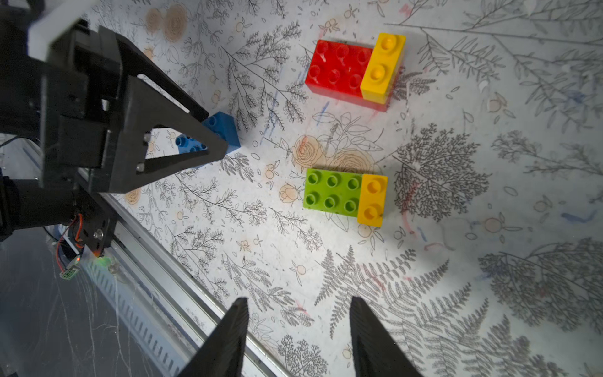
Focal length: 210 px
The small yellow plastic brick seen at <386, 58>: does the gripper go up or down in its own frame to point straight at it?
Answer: Up
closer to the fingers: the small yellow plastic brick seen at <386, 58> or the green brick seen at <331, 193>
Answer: The green brick
